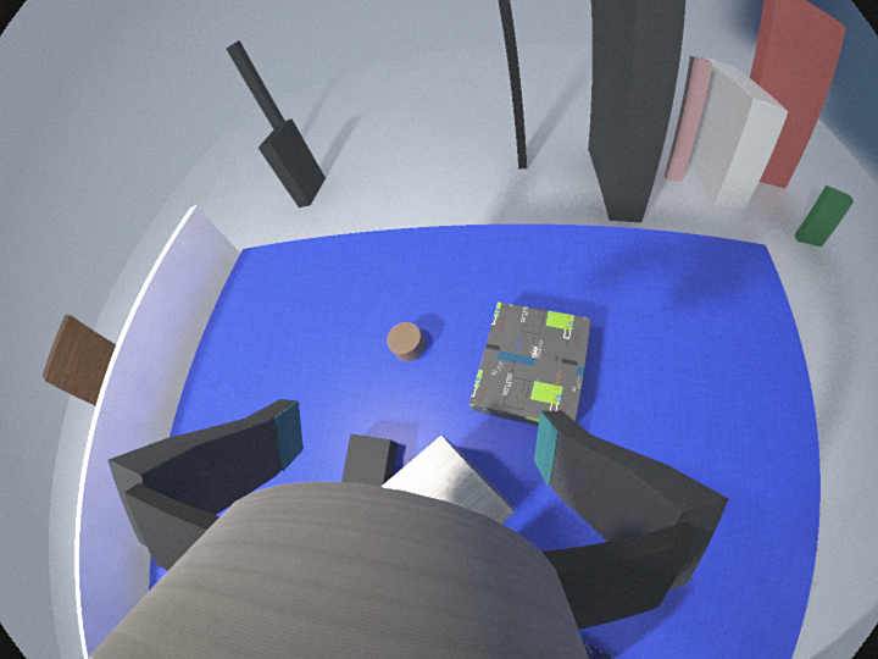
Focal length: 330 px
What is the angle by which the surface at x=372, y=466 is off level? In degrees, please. about 0°
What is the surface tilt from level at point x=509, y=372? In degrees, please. about 0°
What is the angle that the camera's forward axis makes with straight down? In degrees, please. about 31°
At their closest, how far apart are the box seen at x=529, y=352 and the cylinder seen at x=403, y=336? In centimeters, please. about 6.3 centimeters
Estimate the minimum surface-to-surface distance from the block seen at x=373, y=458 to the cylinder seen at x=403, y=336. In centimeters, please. about 8.1 centimeters
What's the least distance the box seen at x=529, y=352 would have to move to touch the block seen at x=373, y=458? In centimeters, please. about 7.4 centimeters
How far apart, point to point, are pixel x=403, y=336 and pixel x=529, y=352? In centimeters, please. about 12.1 centimeters
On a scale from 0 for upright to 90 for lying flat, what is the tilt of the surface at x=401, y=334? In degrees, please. about 90°
